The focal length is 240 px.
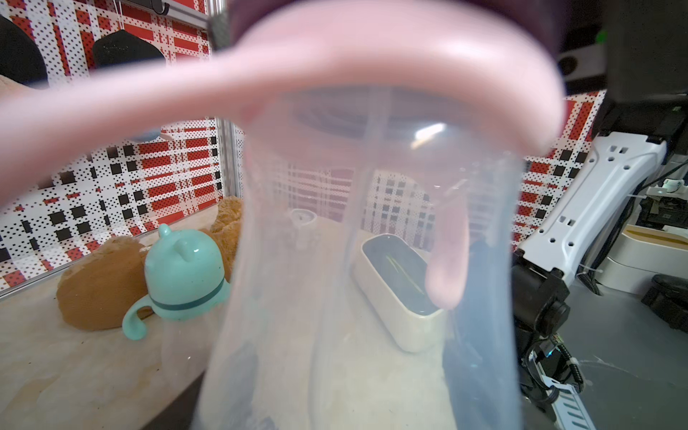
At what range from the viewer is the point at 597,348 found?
401 mm

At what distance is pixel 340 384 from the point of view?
0.200ft

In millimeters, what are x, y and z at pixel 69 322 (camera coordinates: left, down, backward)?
(368, 136, -319)

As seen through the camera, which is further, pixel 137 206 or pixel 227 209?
pixel 137 206

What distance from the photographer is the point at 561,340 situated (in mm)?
386

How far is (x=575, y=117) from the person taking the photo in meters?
0.530

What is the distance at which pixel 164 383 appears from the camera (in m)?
0.289

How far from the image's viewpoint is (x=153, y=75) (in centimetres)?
5.2

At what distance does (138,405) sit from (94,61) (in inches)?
21.15

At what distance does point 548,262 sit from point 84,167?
81.5 cm

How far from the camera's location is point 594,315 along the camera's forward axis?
1.549 ft

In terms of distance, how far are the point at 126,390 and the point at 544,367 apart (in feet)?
1.842

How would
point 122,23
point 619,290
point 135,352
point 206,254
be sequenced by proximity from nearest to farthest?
point 206,254 < point 135,352 < point 122,23 < point 619,290

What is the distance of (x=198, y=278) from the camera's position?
9.40 inches

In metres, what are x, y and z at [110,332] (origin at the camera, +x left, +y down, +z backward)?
(0.339, 0.160, -0.344)

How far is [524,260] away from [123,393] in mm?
514

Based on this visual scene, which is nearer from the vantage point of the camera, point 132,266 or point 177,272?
point 177,272
